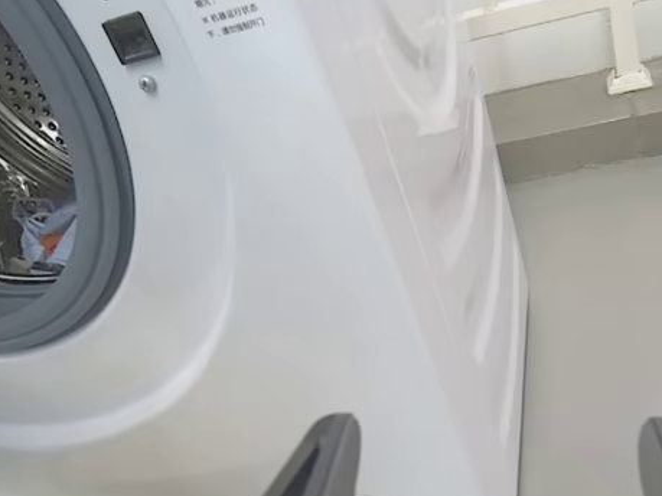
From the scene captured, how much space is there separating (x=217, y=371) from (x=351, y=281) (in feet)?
0.39

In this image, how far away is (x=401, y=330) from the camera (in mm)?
415

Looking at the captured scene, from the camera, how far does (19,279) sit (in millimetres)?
559

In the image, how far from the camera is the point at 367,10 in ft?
1.37

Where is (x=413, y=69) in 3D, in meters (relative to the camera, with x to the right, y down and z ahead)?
(0.056, -0.118, 0.486)

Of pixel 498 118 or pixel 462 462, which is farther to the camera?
pixel 498 118

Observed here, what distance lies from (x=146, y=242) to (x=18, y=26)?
13.0 centimetres

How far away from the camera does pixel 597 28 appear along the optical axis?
1.14 metres

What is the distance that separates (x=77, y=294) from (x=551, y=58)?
3.118 ft

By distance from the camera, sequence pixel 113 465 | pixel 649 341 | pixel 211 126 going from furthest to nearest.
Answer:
pixel 649 341 → pixel 113 465 → pixel 211 126

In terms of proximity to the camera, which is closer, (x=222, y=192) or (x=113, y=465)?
(x=222, y=192)

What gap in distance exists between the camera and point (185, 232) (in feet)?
1.44

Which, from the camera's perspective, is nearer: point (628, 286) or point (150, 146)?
point (150, 146)

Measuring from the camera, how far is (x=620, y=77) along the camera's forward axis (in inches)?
43.00

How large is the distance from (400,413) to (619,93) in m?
0.86

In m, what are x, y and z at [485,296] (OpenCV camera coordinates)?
(0.130, 0.041, 0.589)

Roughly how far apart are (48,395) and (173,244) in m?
0.18

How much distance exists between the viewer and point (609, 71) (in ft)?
3.85

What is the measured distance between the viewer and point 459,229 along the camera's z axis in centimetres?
54.2

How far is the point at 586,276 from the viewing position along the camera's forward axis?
855mm

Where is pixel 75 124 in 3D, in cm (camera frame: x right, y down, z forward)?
(-13.1, -6.3, 41.3)

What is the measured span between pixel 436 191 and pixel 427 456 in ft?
0.60

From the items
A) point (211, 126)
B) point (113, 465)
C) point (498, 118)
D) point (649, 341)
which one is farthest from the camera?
point (498, 118)
